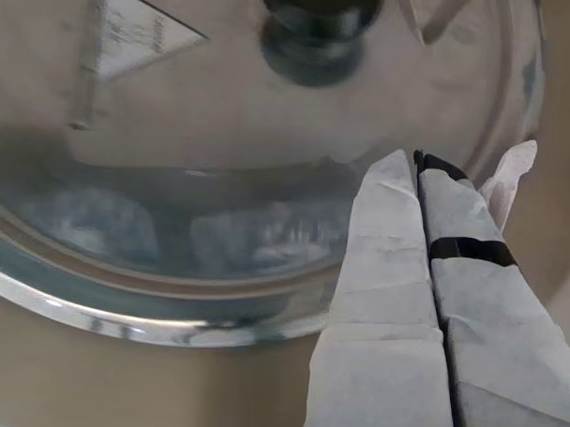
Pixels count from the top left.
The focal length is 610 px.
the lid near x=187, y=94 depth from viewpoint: 21.8 centimetres
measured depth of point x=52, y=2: 22.8 centimetres
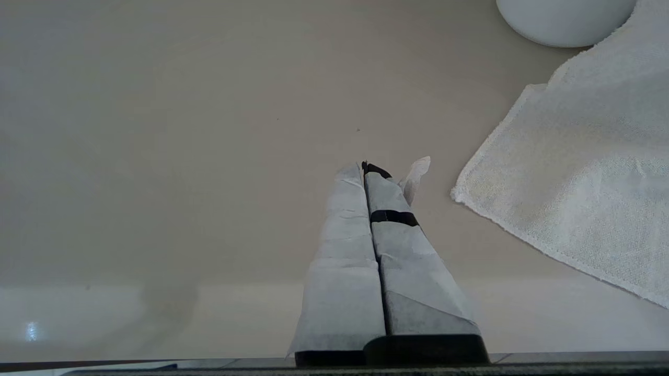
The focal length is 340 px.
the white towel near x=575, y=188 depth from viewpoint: 21.7 centimetres
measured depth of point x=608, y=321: 19.8 centimetres
